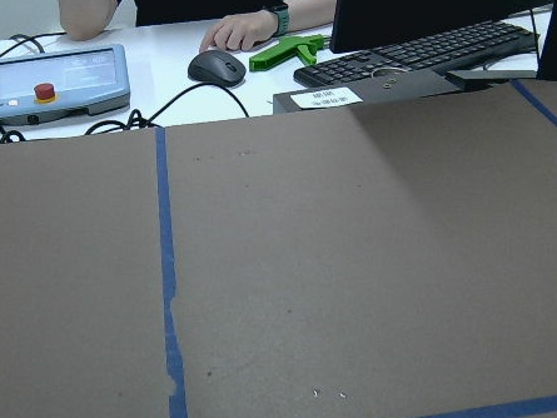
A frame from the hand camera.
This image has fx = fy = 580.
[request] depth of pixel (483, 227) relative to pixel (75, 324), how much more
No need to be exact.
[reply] 9 centimeters
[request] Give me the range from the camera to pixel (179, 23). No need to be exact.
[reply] 126 centimeters
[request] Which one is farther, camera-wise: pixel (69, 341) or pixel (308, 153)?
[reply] Pixel (308, 153)
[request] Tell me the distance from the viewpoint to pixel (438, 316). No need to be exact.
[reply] 39 centimeters
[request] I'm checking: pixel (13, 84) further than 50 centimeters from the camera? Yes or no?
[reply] Yes
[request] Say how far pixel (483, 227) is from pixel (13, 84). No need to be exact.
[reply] 76 centimeters
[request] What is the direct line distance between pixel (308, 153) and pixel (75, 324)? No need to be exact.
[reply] 28 centimeters
